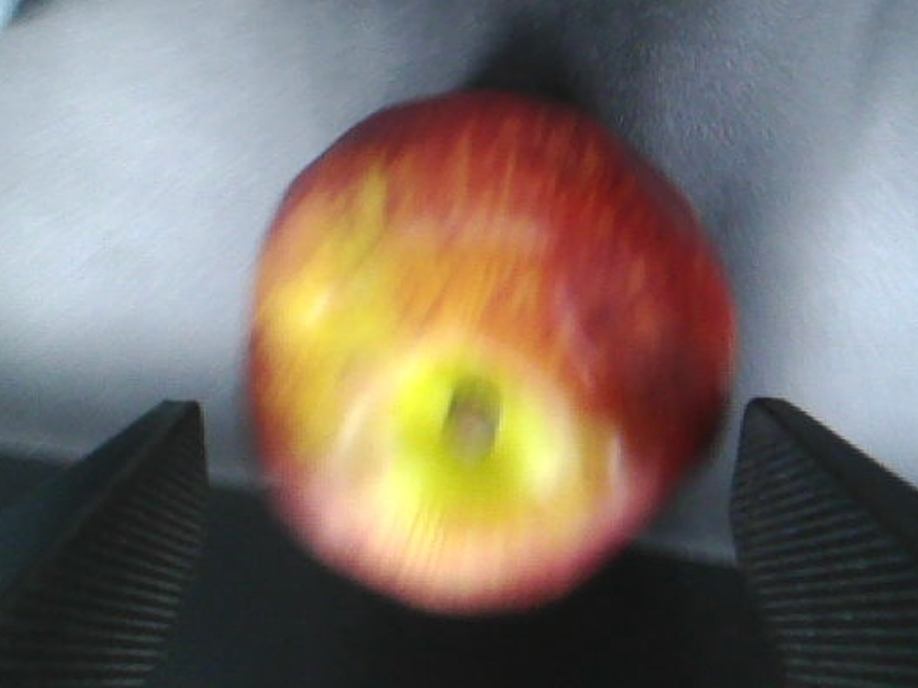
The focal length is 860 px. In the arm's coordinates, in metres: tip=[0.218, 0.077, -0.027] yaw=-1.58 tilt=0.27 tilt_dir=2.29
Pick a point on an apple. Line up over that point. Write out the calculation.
Apple: at (493, 343)
Where the gripper would land: (465, 468)
Error right in the image ≈ 0.004 m
Error up in the image ≈ 0.029 m
Image right, in the arm's axes = (cos(yaw), sin(yaw)) = (cos(-1.58), sin(-1.58)) = (-0.009, -1.000)
Image up, in the arm's axes = (-sin(yaw), cos(yaw)) = (1.000, -0.009)
Move = error right * image right + error up * image up = 0.004 * (-0.009, -1.000) + 0.029 * (1.000, -0.009) = (0.029, -0.004) m
New position = tip + move = (0.218, 0.077) + (0.029, -0.004) = (0.247, 0.073) m
Length of the move = sqrt(0.029^2 + (-0.004)^2) = 0.029 m
Lined up already (within 0.02 m)? 0.029 >= 0.02, so no
